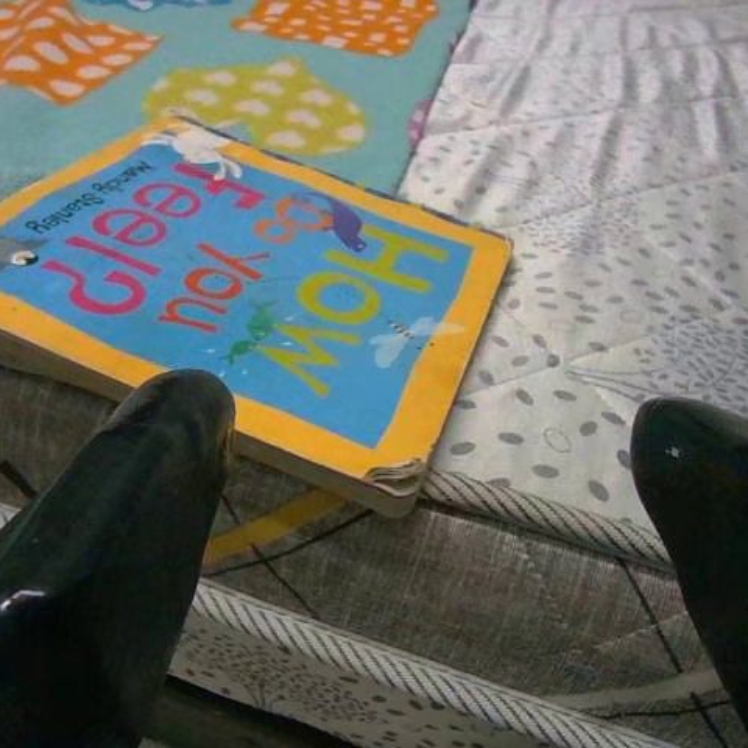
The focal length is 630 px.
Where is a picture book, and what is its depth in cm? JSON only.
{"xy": [211, 298], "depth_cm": 23.3}
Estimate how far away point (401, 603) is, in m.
0.215
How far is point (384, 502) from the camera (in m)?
0.190
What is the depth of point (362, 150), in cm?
35.8
